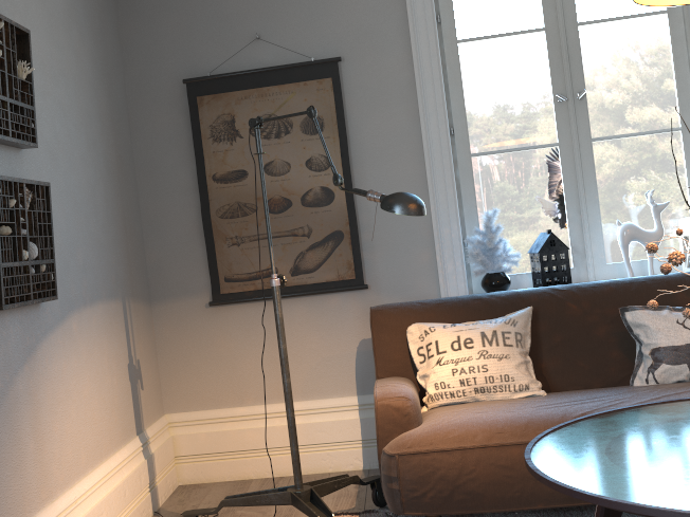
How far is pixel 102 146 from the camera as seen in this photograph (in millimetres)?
4145

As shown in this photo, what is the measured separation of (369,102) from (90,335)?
5.91 feet

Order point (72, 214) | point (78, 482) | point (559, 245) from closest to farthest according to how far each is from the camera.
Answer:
point (78, 482) < point (72, 214) < point (559, 245)

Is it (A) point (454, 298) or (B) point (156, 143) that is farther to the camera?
(B) point (156, 143)

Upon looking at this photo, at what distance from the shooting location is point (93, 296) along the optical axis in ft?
12.5

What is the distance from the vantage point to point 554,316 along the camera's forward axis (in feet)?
13.0

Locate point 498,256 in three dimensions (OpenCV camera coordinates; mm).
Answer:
(714, -10, 4447)

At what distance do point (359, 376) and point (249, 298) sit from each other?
0.66 m

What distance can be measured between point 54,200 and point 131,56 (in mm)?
1425

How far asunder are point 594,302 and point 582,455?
1.51m

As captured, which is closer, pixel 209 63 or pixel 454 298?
pixel 454 298

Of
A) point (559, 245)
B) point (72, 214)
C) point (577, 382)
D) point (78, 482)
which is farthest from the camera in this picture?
point (559, 245)

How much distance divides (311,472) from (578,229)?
174 cm

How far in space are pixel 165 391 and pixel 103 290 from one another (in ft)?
3.07

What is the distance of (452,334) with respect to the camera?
12.6ft

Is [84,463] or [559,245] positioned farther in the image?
[559,245]

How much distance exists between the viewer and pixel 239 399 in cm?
466

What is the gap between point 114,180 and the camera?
428 centimetres

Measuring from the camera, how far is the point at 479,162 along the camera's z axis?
4.62 metres

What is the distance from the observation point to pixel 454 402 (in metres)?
3.74

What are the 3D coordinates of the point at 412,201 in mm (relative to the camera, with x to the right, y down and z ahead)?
(218, -187, 3087)

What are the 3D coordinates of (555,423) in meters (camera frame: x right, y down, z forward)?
(0.72, 0.57, 3.31)

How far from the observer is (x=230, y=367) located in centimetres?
466
